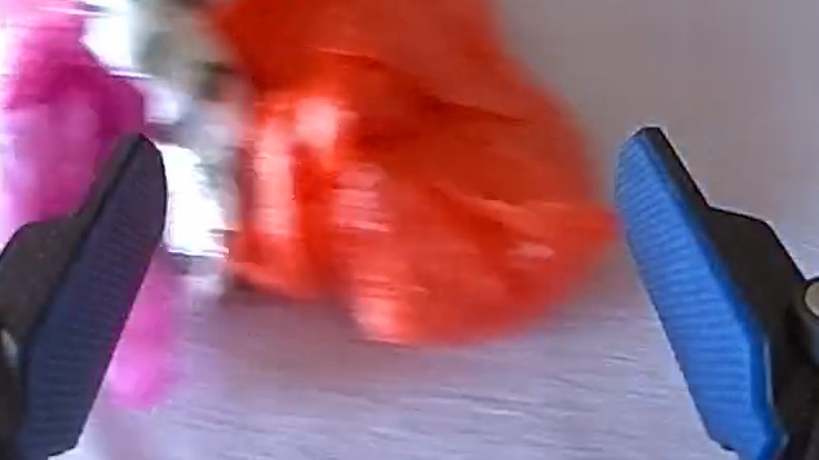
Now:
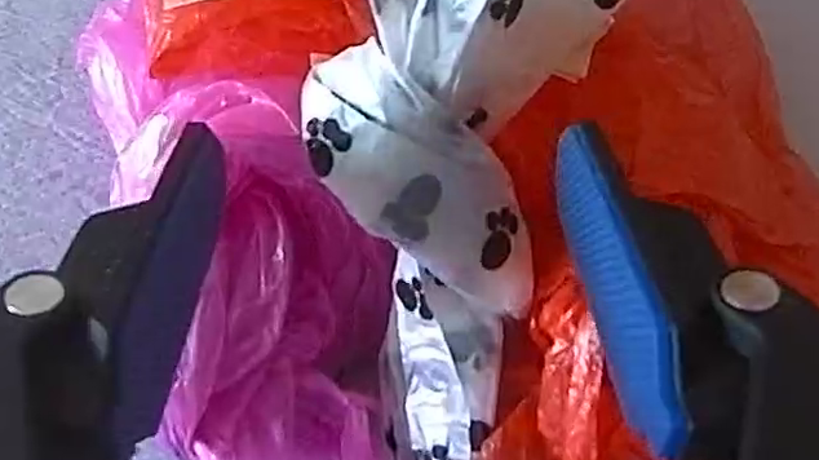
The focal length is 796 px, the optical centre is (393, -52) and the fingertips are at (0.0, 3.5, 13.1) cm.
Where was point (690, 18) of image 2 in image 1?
out of view
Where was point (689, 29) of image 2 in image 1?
out of view
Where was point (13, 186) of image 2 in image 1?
out of view
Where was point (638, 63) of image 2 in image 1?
out of view
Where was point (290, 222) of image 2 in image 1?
[93, 94]
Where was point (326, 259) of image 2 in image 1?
[124, 122]
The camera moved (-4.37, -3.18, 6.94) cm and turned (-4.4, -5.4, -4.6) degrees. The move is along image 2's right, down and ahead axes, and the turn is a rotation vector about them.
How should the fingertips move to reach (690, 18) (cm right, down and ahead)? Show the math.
Same point in image 1: out of view, so can't triangulate
Depth by eye: about 19.7 cm
Right of the camera: about 7.7 cm
Down from the camera: about 1.8 cm
Offset = (right, down, depth) - fingertips = (7.7, 1.8, 19.7) - (0.0, 3.5, 13.1) = (7.7, -1.7, 6.6) cm
Between the fingers? no
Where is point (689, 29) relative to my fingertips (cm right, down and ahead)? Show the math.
Same point in image 1: out of view, so can't triangulate
Depth by eye: about 19.3 cm
Right of the camera: about 7.6 cm
Down from the camera: about 2.1 cm
Offset = (right, down, depth) - fingertips = (7.6, 2.1, 19.3) - (0.0, 3.5, 13.1) = (7.6, -1.4, 6.2) cm
Between the fingers? no
